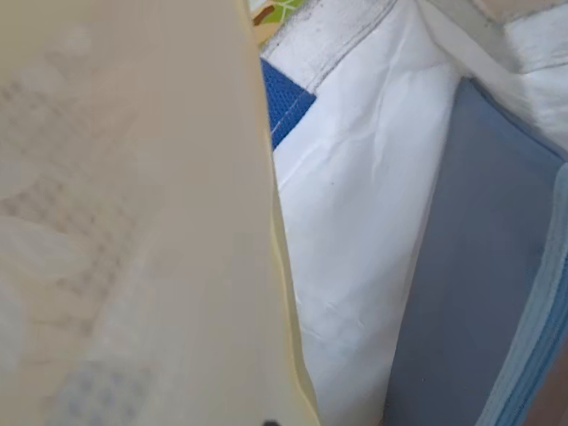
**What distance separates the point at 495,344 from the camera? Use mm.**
200 mm.

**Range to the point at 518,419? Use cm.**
18.7 cm.

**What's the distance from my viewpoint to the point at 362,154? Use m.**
0.241 m.

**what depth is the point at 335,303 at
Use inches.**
11.5 in.

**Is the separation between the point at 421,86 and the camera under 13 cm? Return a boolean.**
False

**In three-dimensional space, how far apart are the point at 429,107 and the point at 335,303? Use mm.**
117 mm.

